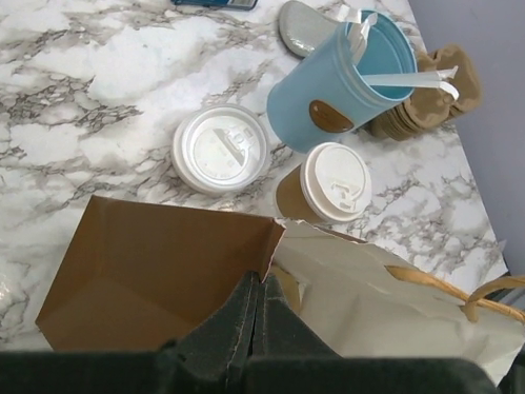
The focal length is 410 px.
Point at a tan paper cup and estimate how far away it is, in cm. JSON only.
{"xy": [328, 189], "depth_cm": 42.6}
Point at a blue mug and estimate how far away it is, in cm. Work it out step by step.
Location: (323, 99)
Endpoints: (318, 47), (362, 123)
Span in the image = √((362 − 318)² + (123 − 47)²) = 88 px
Physical span ≈ 9.6 cm
Distance = focal length × physical span ÷ span in the image = 410 × 9.6 ÷ 88 = 44.7 cm
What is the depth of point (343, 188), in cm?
44.4
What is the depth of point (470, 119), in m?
0.77
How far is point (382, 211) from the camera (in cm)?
60.6
